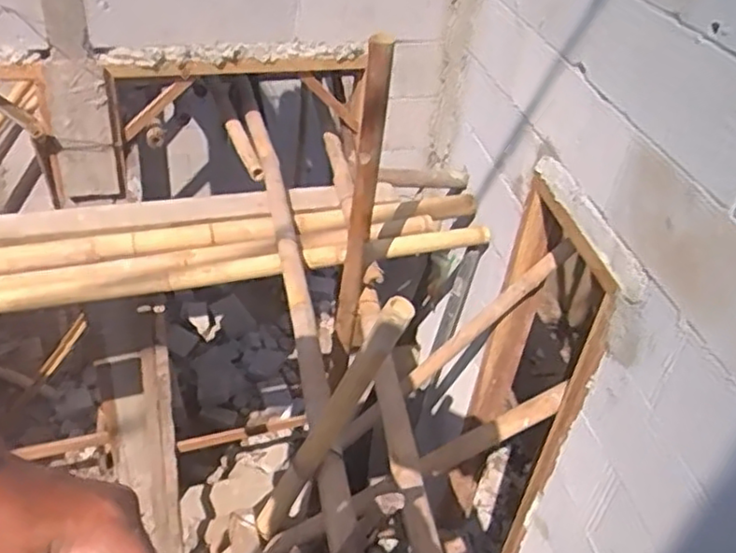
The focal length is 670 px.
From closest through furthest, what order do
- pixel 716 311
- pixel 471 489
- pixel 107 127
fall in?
pixel 716 311 < pixel 107 127 < pixel 471 489

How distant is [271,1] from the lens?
74.99 inches

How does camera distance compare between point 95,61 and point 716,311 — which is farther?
point 95,61

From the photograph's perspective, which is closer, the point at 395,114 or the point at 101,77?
the point at 101,77

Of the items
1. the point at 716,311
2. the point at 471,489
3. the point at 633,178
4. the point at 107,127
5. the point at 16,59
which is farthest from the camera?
the point at 471,489

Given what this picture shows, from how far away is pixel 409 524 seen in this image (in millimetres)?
1204

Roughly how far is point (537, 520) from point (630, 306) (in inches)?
26.48

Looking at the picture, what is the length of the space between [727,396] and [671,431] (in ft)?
0.534

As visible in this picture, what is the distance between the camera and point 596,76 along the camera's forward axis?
1334mm

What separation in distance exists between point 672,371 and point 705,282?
17.9 cm

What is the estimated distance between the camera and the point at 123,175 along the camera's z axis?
6.635 feet

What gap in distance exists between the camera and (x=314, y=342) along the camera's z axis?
1.464 m

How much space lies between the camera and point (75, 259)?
1.684 meters

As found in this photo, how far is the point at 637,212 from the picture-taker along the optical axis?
1231 mm

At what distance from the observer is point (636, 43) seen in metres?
1.208

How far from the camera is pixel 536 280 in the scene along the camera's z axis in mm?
1698

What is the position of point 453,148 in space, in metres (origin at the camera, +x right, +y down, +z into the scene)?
(0.277, -0.413, 2.182)

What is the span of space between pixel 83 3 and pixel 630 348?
1.565 metres

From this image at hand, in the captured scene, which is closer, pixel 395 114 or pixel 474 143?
pixel 474 143

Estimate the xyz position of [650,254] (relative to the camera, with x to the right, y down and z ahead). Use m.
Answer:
(0.500, -0.039, 1.193)

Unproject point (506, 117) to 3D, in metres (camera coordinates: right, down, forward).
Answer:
(0.370, -0.425, 1.797)

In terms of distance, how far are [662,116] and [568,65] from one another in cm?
35.9

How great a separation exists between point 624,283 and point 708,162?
290 mm
